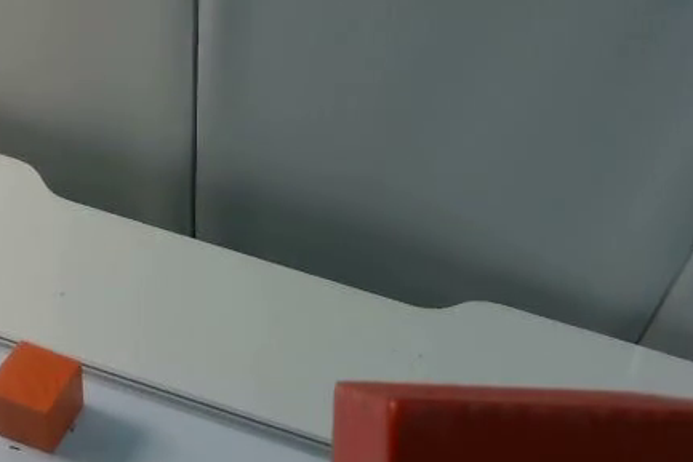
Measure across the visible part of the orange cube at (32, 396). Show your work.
Real size ≈ 6.7 cm
Edge pixels: (17, 440), (50, 350)
Size in the image = sqrt((50 - 17)^2 + (440 - 350)^2) = 96 px
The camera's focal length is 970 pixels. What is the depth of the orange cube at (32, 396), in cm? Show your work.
Depth = focal length * real size / size in the image = 970 * 6.7 / 96 = 67.7 cm
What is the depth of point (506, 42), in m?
0.65
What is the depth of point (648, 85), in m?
0.64
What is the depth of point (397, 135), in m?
0.74
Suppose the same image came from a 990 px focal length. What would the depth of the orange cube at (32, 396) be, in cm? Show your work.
Depth = focal length * real size / size in the image = 990 * 6.7 / 96 = 69.1 cm
